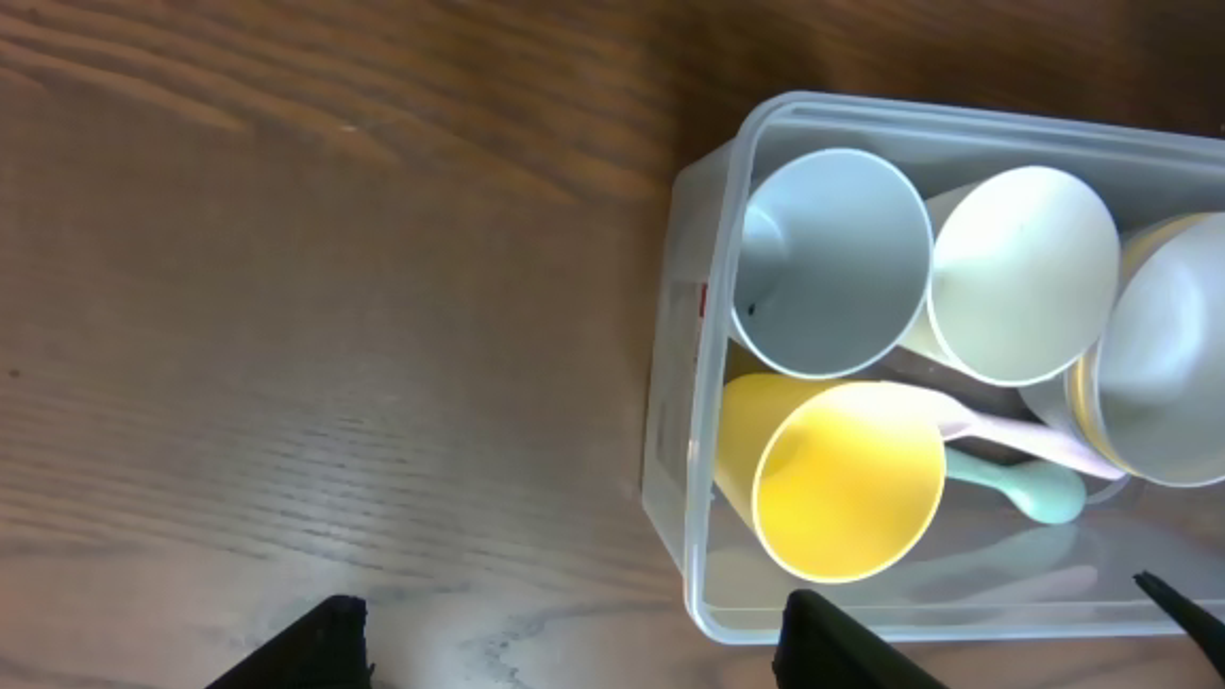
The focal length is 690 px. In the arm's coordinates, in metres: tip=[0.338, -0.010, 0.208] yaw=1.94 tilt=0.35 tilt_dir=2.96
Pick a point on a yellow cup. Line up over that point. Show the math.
Yellow cup: at (849, 479)
Going straight down, the gripper lands at: (465, 380)
Gap right in the image ≈ 0.154 m
Gap up in the image ≈ -0.035 m
Image right, in the arm's axes = (cos(yaw), sin(yaw)) = (cos(1.94), sin(1.94)) = (-0.361, 0.933)
Image up, in the arm's axes = (-sin(yaw), cos(yaw)) = (-0.933, -0.361)
Move = gap right × image right + gap up × image up = 0.154 × (-0.361, 0.933) + (-0.035) × (-0.933, -0.361) = (-0.023, 0.156) m
Goal = tip + move = (0.338, -0.010) + (-0.023, 0.156) = (0.315, 0.146) m
Length of the move = √((-0.023)² + 0.156²) = 0.158 m
Lined up already (within 0.02 m)? 0.158 ≥ 0.02, so no
